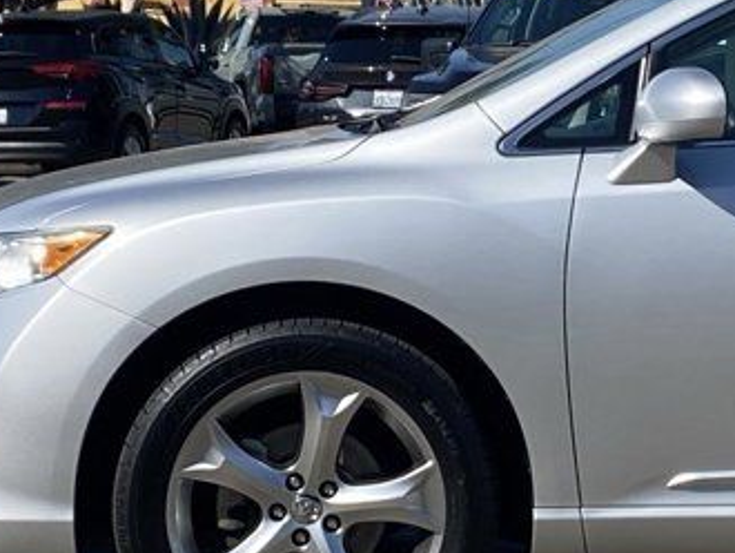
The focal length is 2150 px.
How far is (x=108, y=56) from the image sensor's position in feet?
59.6

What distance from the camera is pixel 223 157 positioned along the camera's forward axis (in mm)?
5207

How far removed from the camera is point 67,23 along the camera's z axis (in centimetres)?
1802

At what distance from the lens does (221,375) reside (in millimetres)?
4764

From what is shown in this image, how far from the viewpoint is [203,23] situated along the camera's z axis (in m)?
33.5

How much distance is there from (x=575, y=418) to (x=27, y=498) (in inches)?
48.6

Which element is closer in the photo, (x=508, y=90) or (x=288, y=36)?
(x=508, y=90)

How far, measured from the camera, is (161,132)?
18906 mm

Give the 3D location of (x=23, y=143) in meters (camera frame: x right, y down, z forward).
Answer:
(-2.79, -1.08, 17.64)

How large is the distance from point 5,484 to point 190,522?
42cm

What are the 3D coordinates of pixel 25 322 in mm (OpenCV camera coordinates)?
(-757, 101, 4816)

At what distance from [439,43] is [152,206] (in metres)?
11.5

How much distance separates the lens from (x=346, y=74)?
18.8 meters

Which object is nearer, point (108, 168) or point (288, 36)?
point (108, 168)

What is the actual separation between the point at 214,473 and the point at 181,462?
0.08 m

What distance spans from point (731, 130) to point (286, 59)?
21939 mm

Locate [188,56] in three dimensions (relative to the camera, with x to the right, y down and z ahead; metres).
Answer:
(-1.66, -2.03, 20.05)

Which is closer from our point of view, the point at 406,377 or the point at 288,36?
the point at 406,377

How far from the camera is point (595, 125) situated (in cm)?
486

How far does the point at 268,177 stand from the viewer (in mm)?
4907

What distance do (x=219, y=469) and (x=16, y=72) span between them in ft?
43.9
